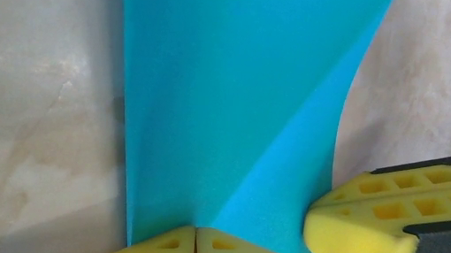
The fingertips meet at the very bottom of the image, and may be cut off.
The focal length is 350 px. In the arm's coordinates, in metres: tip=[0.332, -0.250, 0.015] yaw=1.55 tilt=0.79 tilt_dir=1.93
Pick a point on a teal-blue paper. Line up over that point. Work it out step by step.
Teal-blue paper: at (254, 20)
Spot straight below the gripper: (189, 240)
Error right in the image ≈ 0.018 m
Error up in the image ≈ 0.059 m
Image right, in the arm's axes = (cos(yaw), sin(yaw)) = (cos(1.55), sin(1.55)) = (0.021, 1.000)
Image up, in the arm's axes = (-sin(yaw), cos(yaw)) = (-1.000, 0.021)
Move = error right * image right + error up * image up = 0.018 * (0.021, 1.000) + 0.059 * (-1.000, 0.021) = (-0.059, 0.019) m
Goal = tip + move = (0.332, -0.250) + (-0.059, 0.019) = (0.273, -0.231) m
Length of the move = sqrt((-0.059)^2 + 0.019^2) = 0.062 m
Lined up already (within 0.02 m)? 0.062 >= 0.02, so no
